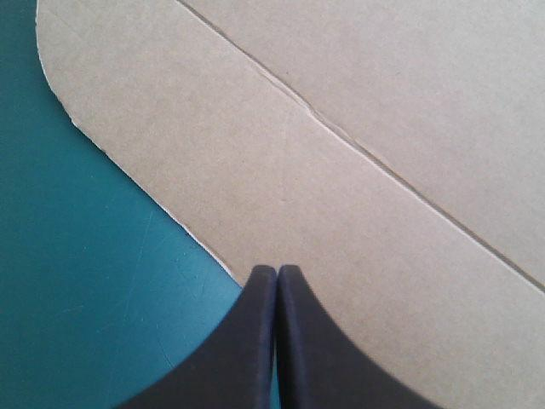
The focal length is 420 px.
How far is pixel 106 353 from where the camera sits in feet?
0.724

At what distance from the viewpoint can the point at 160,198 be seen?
24.5cm

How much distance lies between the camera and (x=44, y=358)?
221 millimetres

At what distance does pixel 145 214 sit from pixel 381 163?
0.139 meters

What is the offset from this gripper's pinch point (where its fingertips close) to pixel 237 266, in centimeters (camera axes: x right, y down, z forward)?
(-2.0, 1.3, 10.8)

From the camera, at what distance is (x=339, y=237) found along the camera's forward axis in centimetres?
23.1

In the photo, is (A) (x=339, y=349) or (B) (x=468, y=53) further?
(B) (x=468, y=53)

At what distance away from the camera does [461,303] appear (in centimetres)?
21.7

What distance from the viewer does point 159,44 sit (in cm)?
27.6

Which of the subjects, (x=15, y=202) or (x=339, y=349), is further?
(x=15, y=202)

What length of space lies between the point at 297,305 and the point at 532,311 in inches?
6.96

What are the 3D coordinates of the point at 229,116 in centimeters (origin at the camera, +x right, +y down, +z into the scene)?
(-2.6, -4.2, 25.8)

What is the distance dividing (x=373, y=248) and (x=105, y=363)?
15.3 centimetres

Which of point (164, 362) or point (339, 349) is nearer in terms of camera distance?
point (339, 349)

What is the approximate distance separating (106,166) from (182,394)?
0.703 feet

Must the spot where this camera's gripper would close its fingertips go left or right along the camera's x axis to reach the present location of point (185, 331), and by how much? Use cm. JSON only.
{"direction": "left", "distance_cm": 4.7}

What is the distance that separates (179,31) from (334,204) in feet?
0.503

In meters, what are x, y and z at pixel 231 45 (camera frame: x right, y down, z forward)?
(-0.026, -0.090, 0.273)

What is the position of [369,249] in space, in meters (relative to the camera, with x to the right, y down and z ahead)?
(0.053, 0.035, 0.228)

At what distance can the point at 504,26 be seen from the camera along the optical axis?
0.262m

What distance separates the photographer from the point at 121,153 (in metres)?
0.256

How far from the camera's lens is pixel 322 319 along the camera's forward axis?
0.089 metres

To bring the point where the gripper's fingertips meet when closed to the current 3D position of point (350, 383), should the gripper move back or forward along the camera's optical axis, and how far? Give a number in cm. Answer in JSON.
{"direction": "back", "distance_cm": 5.6}

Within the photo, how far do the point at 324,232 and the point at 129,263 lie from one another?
0.358 feet

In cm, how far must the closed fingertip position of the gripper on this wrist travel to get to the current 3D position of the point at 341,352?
4.7
